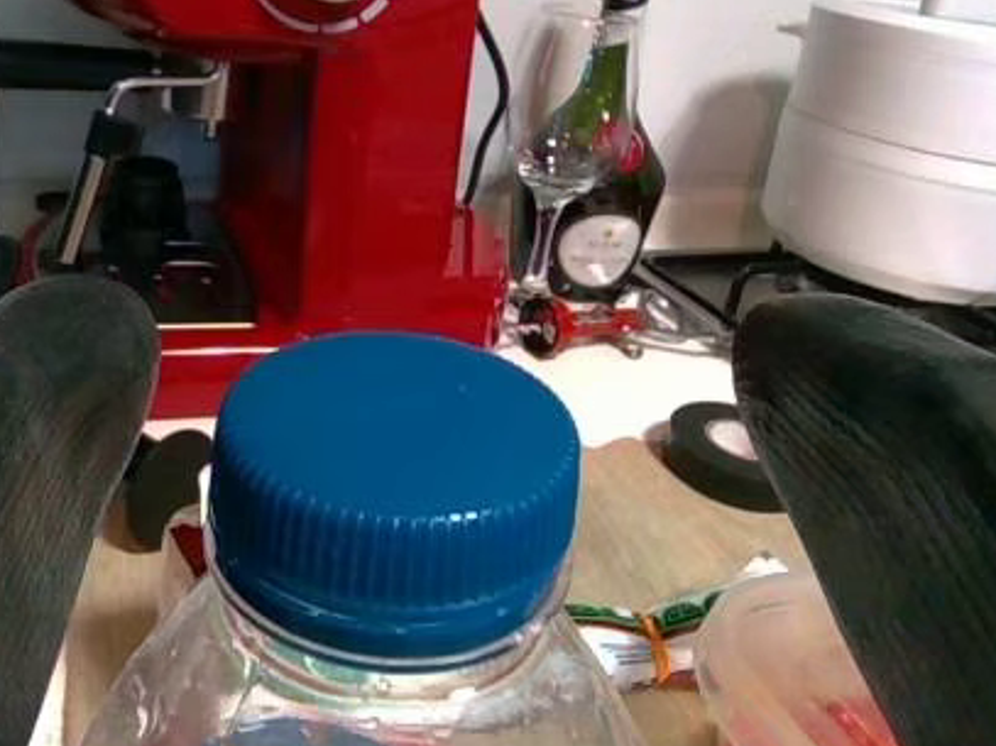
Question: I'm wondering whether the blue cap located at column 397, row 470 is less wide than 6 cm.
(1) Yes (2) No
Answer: (1) Yes

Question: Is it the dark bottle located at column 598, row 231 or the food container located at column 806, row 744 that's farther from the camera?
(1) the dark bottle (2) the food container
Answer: (1) the dark bottle

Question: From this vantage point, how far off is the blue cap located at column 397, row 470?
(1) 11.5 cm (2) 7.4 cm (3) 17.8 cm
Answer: (2) 7.4 cm

